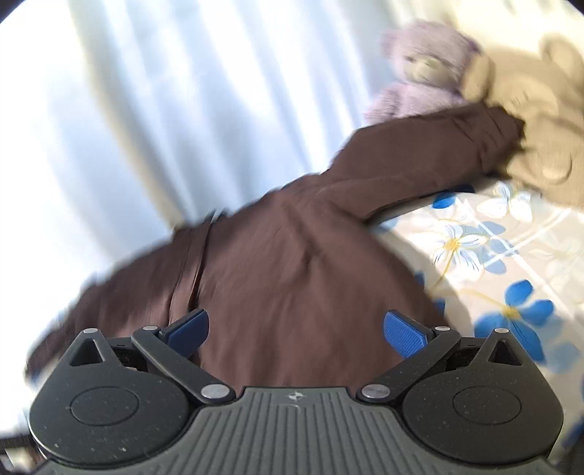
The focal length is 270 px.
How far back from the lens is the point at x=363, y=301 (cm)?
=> 24.7 centimetres.
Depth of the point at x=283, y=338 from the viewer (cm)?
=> 26.1 centimetres.
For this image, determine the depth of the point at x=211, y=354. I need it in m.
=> 0.284 metres.
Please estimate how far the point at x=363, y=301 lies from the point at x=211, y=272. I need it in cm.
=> 26.6 centimetres.
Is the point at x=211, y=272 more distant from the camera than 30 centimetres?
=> Yes.
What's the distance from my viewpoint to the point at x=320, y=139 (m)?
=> 0.582 metres.
